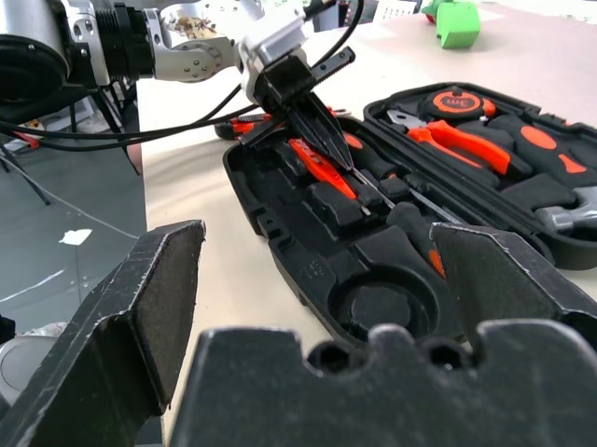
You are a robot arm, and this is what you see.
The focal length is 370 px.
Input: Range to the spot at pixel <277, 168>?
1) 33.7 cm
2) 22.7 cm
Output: 1
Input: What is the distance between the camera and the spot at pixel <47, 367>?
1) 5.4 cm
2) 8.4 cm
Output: 1
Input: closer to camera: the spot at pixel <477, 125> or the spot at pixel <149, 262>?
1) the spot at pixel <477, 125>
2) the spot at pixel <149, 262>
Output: 2
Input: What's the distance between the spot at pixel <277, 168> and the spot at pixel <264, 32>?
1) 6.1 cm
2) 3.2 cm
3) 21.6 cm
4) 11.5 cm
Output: 4
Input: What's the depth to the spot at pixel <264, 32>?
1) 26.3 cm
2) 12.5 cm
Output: 1
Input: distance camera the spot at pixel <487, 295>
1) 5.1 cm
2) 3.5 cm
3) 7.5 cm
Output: 3
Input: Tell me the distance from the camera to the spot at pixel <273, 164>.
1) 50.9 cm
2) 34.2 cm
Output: 2
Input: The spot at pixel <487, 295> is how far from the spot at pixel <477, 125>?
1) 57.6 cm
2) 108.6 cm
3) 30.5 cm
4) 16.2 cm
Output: 3
